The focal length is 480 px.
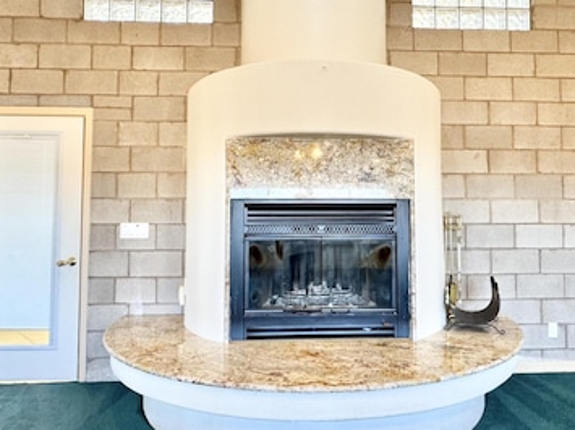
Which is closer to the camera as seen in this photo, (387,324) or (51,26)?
(387,324)

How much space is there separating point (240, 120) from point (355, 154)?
71cm

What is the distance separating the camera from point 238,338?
9.37 feet

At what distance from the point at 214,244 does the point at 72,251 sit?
1.37m

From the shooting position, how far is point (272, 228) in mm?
2876

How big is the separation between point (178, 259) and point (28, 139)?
1405mm

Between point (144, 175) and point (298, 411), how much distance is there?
7.31ft

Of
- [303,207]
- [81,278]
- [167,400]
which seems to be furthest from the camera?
[81,278]

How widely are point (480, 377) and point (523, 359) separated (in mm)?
1564

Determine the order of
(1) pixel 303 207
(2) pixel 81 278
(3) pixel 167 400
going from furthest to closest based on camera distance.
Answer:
(2) pixel 81 278 → (1) pixel 303 207 → (3) pixel 167 400

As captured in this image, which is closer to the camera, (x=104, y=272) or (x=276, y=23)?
(x=276, y=23)

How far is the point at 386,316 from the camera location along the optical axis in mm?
2880

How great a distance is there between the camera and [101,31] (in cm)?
373

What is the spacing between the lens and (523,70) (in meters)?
3.72

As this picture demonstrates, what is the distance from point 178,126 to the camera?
368cm

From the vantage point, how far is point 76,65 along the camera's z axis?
3.71m

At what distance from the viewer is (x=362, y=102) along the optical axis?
8.92ft

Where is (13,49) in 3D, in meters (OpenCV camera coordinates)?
(-2.02, -1.24, 3.71)

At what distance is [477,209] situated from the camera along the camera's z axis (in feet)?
12.1

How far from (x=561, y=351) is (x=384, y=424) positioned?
84.9 inches

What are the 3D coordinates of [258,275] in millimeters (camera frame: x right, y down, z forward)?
(-167, 366, 2936)

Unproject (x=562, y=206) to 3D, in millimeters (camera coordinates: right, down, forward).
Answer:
(2184, -71, 3684)

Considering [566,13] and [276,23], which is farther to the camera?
[566,13]
